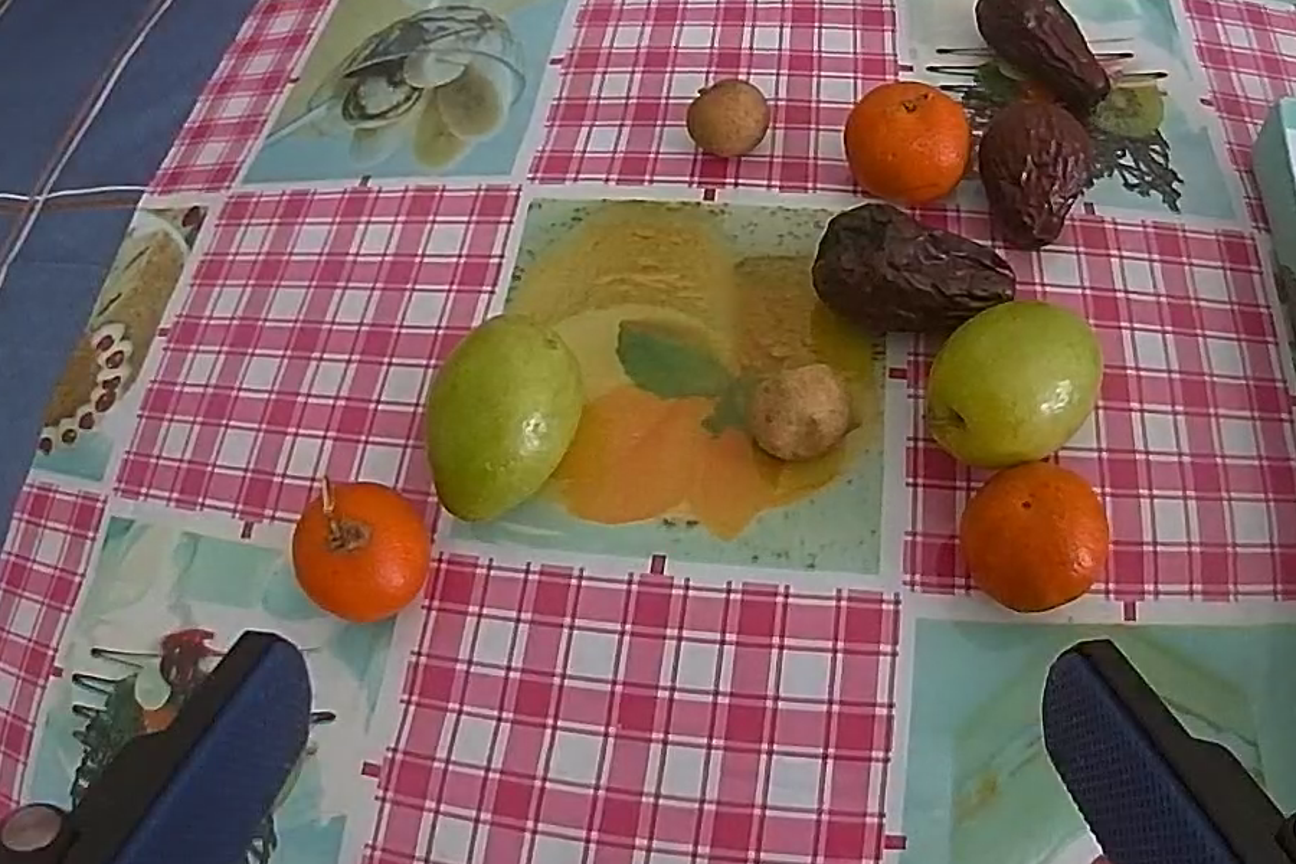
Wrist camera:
quick q: the small brown fruit located at (x=801, y=409) or the green fruit located at (x=506, y=396), which is smaller in real life?
The small brown fruit
Going by the photo, to move the small brown fruit located at (x=801, y=409) to where the green fruit located at (x=506, y=396) is, would you go right or left?
Left
